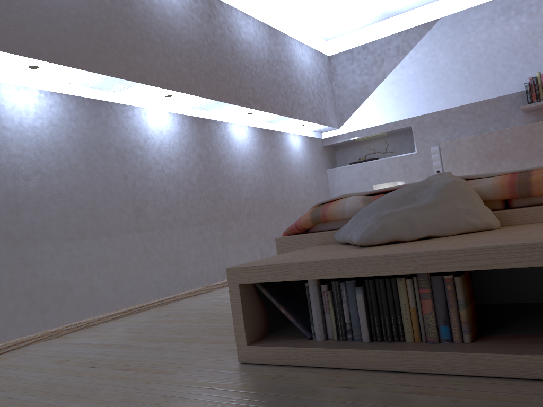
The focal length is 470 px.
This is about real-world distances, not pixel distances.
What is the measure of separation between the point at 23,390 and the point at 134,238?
1444 millimetres

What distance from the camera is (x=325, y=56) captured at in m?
5.21

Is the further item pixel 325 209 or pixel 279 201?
pixel 279 201

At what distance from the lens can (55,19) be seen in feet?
7.91

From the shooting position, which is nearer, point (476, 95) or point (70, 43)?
point (70, 43)

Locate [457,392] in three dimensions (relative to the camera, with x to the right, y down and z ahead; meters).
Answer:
(0.41, 0.42, 1.04)

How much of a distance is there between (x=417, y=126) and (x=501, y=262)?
3.94 meters

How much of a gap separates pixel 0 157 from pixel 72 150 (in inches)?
16.0

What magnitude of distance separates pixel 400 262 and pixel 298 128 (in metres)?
3.81

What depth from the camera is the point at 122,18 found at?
2.79 meters

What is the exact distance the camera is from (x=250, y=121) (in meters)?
4.18

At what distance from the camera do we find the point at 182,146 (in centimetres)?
340

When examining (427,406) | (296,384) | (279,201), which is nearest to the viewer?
(427,406)

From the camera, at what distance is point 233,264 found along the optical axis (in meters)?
3.69

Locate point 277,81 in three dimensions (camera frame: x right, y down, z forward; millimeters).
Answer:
(55, -1100, 4234)

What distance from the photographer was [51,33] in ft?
7.79

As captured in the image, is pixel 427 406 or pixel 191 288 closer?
pixel 427 406

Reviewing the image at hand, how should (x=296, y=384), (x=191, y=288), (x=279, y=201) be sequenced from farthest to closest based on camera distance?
(x=279, y=201), (x=191, y=288), (x=296, y=384)

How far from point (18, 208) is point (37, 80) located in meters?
0.71

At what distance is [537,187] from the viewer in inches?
65.2

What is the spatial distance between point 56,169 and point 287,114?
2277mm

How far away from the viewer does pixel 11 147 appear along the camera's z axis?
7.72ft

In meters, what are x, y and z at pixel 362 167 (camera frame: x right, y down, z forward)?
(1.00, -0.40, 5.12)
